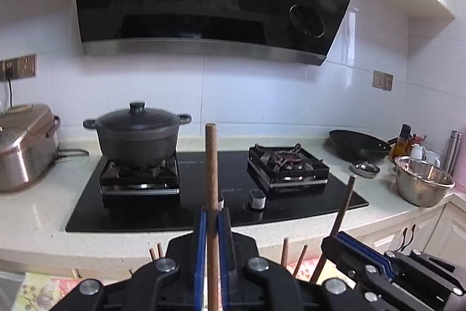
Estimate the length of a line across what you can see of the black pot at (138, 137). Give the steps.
Physical size ≈ 18.1 cm
Edge pixels: (124, 166), (142, 101)
Size in pixels = √((142 - 124)² + (166 - 101)²) = 67 px
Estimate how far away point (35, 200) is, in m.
0.549
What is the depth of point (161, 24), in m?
0.697
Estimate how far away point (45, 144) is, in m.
0.662
